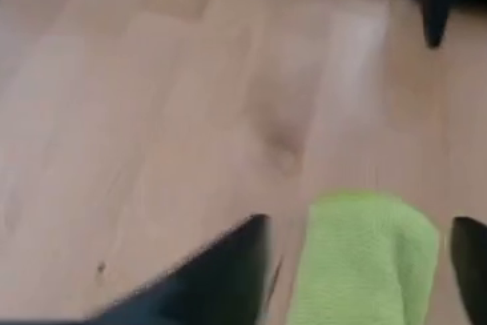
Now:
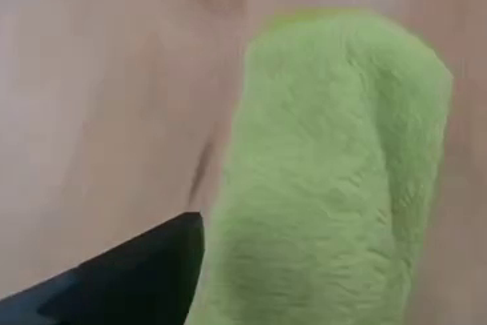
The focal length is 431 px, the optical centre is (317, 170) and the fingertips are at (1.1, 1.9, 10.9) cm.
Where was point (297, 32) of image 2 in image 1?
[347, 206]
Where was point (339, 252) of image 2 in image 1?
out of view
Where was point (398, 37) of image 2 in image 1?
[413, 215]
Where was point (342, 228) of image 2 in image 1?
out of view
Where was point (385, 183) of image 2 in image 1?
[401, 306]
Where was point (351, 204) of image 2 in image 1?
[384, 320]
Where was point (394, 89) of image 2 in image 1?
[405, 246]
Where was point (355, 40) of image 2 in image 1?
[388, 216]
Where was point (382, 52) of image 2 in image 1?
[400, 224]
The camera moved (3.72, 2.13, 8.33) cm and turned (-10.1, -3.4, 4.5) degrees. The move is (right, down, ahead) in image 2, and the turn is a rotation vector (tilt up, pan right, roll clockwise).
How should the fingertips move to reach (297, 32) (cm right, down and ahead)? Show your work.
Match in image 1: (347, 206)
Lens distortion: small
Corrected for the turn = (347, 206) rotated by (10.1, 3.4, -4.5) degrees = (373, 126)
Disparity in y = 126 − 32 = 94 px
Pixels from centre = 126 − 170 = -44 px
Depth = (focal length × move down − pixels from centre × move ahead) / disparity = (431 × 2.13 − (-44) × 8.33) / 94 = (918.03 − (-366.52)) / 94 = 1284.55 / 94 = 13.7 cm
Right of the camera = (x − centre x) × depth / focal length = (297 − 317) × 13.7 / 431 = -0.6 cm
Down from the camera = (y − centre y) × depth / focal length = (32 − 170) × 13.7 / 431 = -4.4 cm
From the fingertips = (right, down, depth) − fingertips = (-0.6, -4.4, 13.7) − (1.1, 1.9, 10.9) = (-1.7, -6.3, 2.8) cm
Between the fingers? no
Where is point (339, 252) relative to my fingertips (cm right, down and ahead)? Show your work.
Match in image 1: out of view, so can't triangulate
Depth by eye ≈ 11.4 cm
Right of the camera = (x − centre x) × depth / focal length = (339 − 317) × 11.4 / 431 = 0.6 cm
Down from the camera = (y − centre y) × depth / focal length = (252 − 170) × 11.4 / 431 = 2.2 cm
From the fingertips = (right, down, depth) − fingertips = (0.6, 2.2, 11.4) − (1.1, 1.9, 10.9) = (-0.5, 0.3, 0.5) cm
Between the fingers? yes
